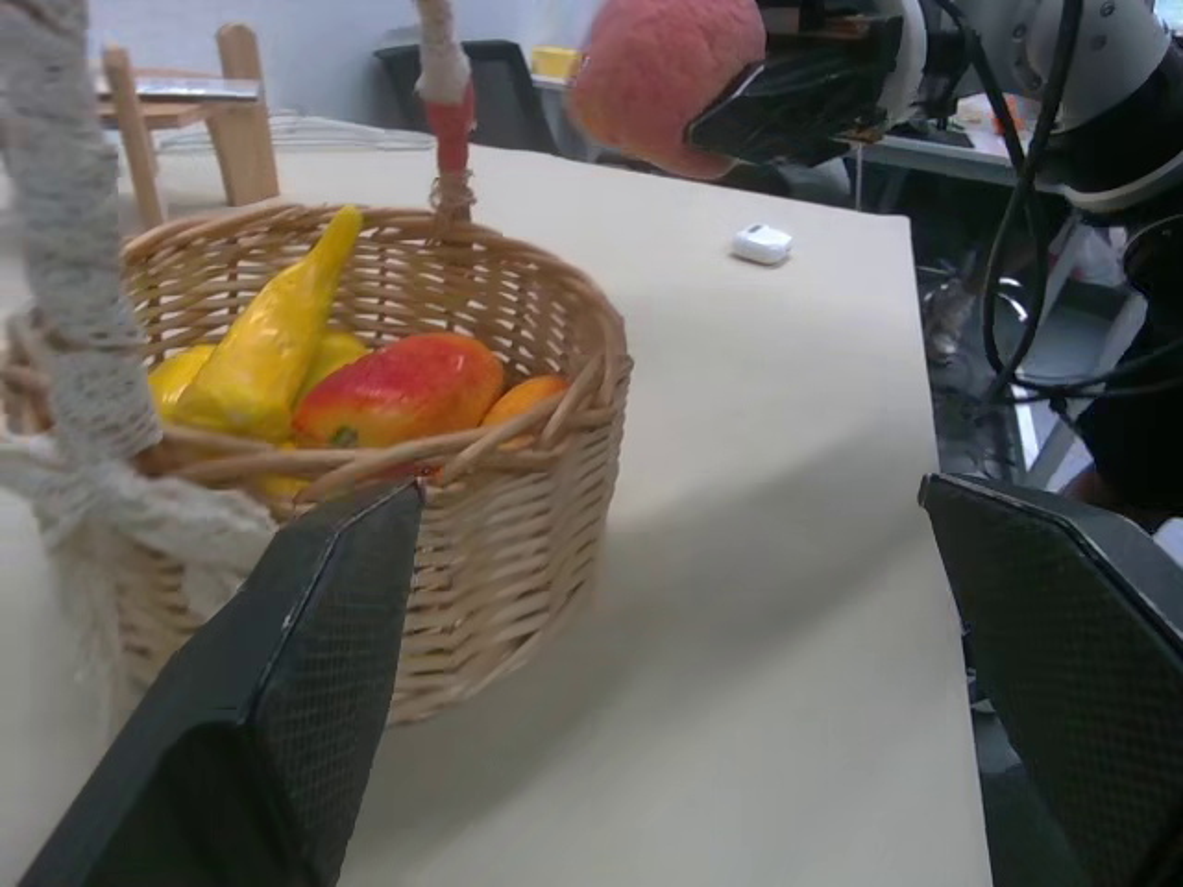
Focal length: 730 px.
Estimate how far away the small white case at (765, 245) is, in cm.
64.3
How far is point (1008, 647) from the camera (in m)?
0.081
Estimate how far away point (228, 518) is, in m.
0.155
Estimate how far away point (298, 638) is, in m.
0.063
